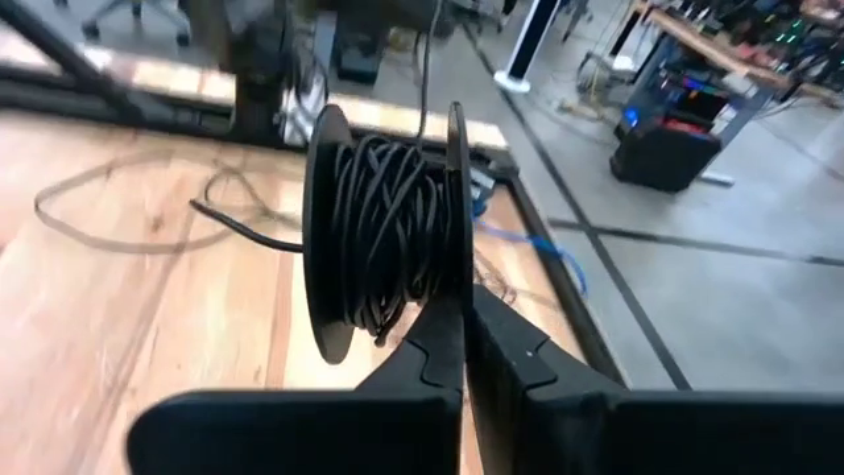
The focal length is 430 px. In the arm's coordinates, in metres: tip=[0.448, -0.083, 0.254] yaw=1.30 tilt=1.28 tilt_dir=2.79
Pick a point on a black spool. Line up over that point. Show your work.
Black spool: pixel (332, 329)
Where the gripper would land: (461, 305)
Error right in the image ≈ -0.031 m
Error up in the image ≈ 0.000 m
Image right, in the arm's axes = (cos(yaw), sin(yaw)) = (cos(1.30), sin(1.30)) = (0.267, 0.964)
Image up, in the arm's axes = (-sin(yaw), cos(yaw)) = (-0.964, 0.267)
Move = error right * image right + error up * image up = -0.031 * (0.267, 0.964) + 0.000 * (-0.964, 0.267) = (-0.008, -0.030) m
Target = tip + move = (0.448, -0.083) + (-0.008, -0.030) = (0.440, -0.113) m
Distance to move = sqrt((-0.008)^2 + (-0.030)^2) = 0.031 m
Lined up already (within 0.02 m)? 0.031 >= 0.02, so no
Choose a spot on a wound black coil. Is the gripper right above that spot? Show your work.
Wound black coil: pixel (388, 205)
Where the gripper would land: (461, 305)
Error right in the image ≈ -0.024 m
Error up in the image ≈ 0.015 m
Image right, in the arm's axes = (cos(yaw), sin(yaw)) = (cos(1.30), sin(1.30)) = (0.267, 0.964)
Image up, in the arm's axes = (-sin(yaw), cos(yaw)) = (-0.964, 0.267)
Move = error right * image right + error up * image up = -0.024 * (0.267, 0.964) + 0.015 * (-0.964, 0.267) = (-0.021, -0.019) m
Target = tip + move = (0.448, -0.083) + (-0.021, -0.019) = (0.427, -0.102) m
Distance to move = sqrt((-0.021)^2 + (-0.019)^2) = 0.028 m
Lined up (within 0.02 m)? 0.028 >= 0.02, so no
